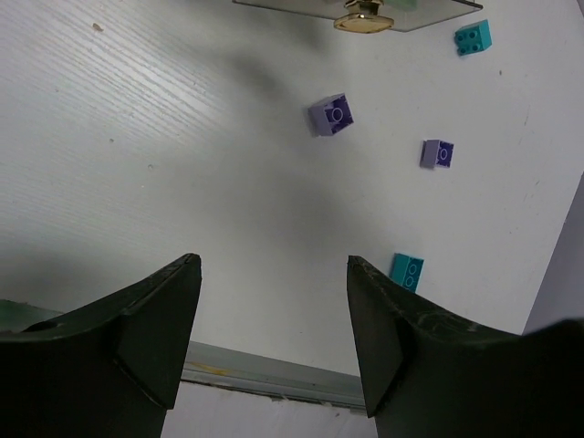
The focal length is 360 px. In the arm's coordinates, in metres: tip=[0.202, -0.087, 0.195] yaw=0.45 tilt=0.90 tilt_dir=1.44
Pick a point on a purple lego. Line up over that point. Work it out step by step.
Purple lego: pixel (331, 116)
Where the gripper would land: (156, 211)
Offset right in the picture ≈ 0.166 m
Offset up in the picture ≈ 0.085 m
Picture right, in the arm's axes = (cos(yaw), sin(yaw)) = (cos(0.45), sin(0.45)) = (0.900, 0.435)
Picture up, in the arm's axes = (-sin(yaw), cos(yaw)) = (-0.435, 0.900)
Move = offset right · picture right + offset up · picture up = 0.166 · (0.900, 0.435) + 0.085 · (-0.435, 0.900) = (0.112, 0.149) m
Target = tip + move = (0.202, -0.087) + (0.112, 0.149) = (0.314, 0.062) m
Length of the move = √(0.112² + 0.149²) = 0.186 m
Lined up before the move (within 0.02 m)? 0.186 ≥ 0.02, so no
